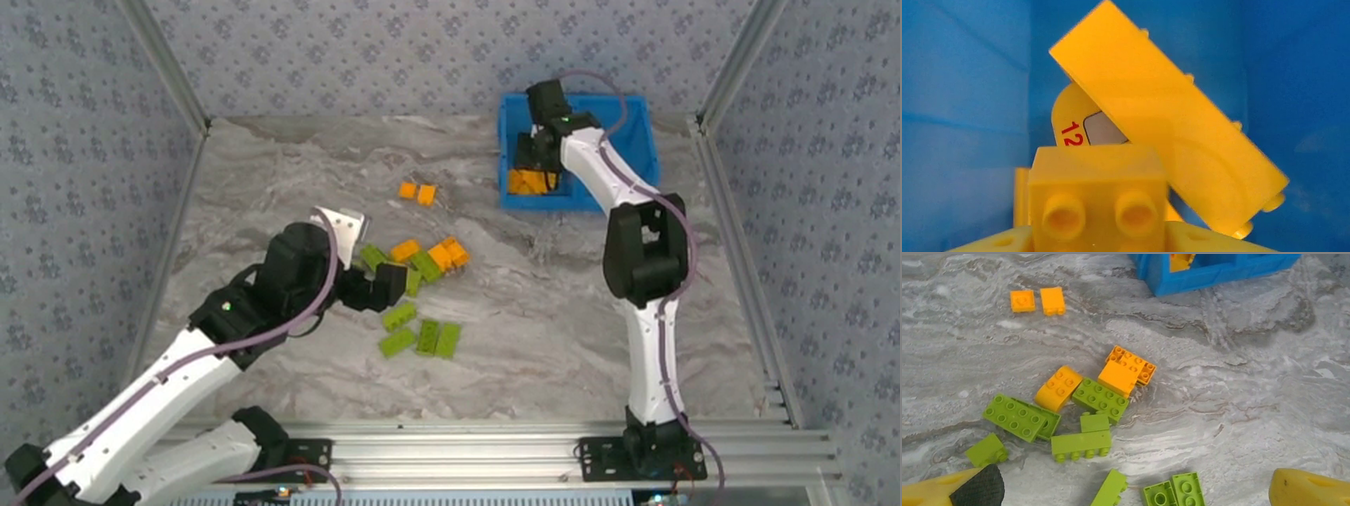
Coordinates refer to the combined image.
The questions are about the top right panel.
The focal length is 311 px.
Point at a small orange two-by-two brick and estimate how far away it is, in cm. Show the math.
Location: (1097, 192)
Opposite edges: (1032, 227), (1164, 227)
Apparent size = 1164 - 1032 = 132 px
Real size ~ 3.2 cm
Distance = focal length * real size / apparent size = 311 * 3.2 / 132 = 7.5 cm
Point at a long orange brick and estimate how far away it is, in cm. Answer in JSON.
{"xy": [1168, 120], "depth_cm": 11.4}
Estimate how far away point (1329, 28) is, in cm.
10.3
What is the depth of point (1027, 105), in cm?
18.4
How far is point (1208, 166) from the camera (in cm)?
11.1
